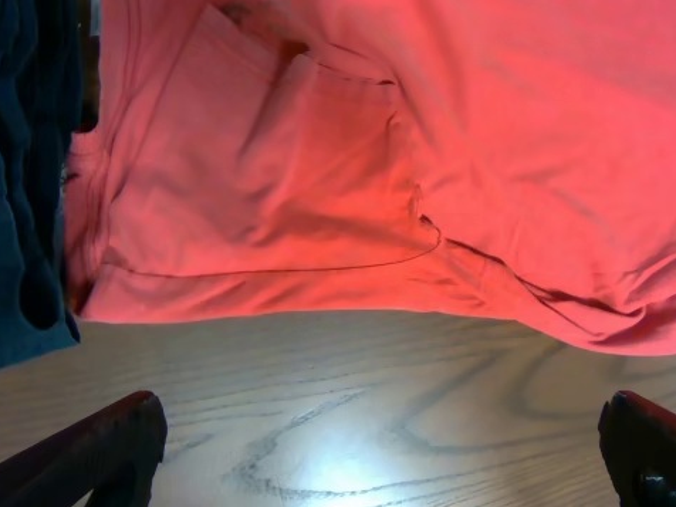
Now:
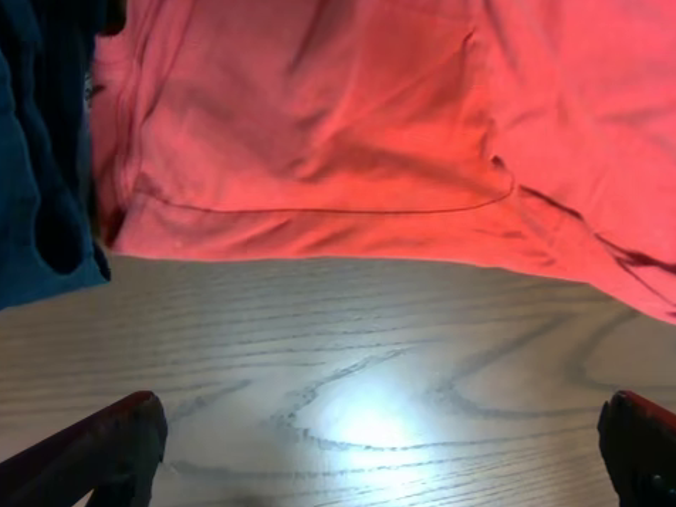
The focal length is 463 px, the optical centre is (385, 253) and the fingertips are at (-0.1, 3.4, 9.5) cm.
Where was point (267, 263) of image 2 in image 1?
[224, 321]
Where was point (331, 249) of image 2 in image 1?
[283, 304]
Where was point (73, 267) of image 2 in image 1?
[50, 324]
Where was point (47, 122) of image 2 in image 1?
[31, 204]
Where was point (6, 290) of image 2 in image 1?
out of view
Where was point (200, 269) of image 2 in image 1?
[162, 331]
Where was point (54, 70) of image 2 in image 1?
[35, 163]
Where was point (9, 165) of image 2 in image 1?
out of view
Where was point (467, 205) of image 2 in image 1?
[402, 258]
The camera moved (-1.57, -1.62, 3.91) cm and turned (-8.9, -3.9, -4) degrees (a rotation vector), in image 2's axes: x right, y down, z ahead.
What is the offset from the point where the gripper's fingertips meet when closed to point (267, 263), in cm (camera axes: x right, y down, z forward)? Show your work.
Match in image 1: (224, 321)
Lens distortion: small
With the camera's turn undone = (224, 321) rotated by (8.9, 3.9, 4) degrees = (258, 238)
Disparity in y = 238 - 263 = -25 px
Pixels from centre = 238 - 253 = -15 px
Depth = (focal length * move down - pixels from centre * move ahead) / disparity = (463 * (-1.62) - (-15) * 3.91) / (-25) = (-750.06 - (-58.65)) / (-25) = -691.41 / (-25) = 27.7 cm
Right of the camera = (x - centre x) * depth / focal length = (267 - 385) * 27.7 / 463 = -7.1 cm
Down from the camera = (y - centre y) * depth / focal length = (263 - 253) * 27.7 / 463 = 0.6 cm
Offset = (right, down, depth) - fingertips = (-7.1, 0.6, 27.7) - (-0.1, 3.4, 9.5) = (-7.0, -2.8, 18.2) cm
Between the fingers? no
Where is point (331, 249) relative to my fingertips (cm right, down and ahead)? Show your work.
Match in image 1: (283, 304)
Lens distortion: small
With the camera's turn undone = (283, 304) rotated by (8.9, 3.9, 4) degrees = (315, 226)
Disparity in y = 226 - 249 = -23 px
Pixels from centre = 226 - 253 = -27 px
Depth = (focal length * move down - pixels from centre * move ahead) / disparity = (463 * (-1.62) - (-27) * 3.91) / (-23) = (-750.06 - (-105.57)) / (-23) = -644.49 / (-23) = 28.0 cm
Right of the camera = (x - centre x) * depth / focal length = (331 - 385) * 28.0 / 463 = -3.3 cm
Down from the camera = (y - centre y) * depth / focal length = (249 - 253) * 28.0 / 463 = -0.2 cm
Offset = (right, down, depth) - fingertips = (-3.3, -0.2, 28.0) - (-0.1, 3.4, 9.5) = (-3.2, -3.6, 18.5) cm
Between the fingers? no
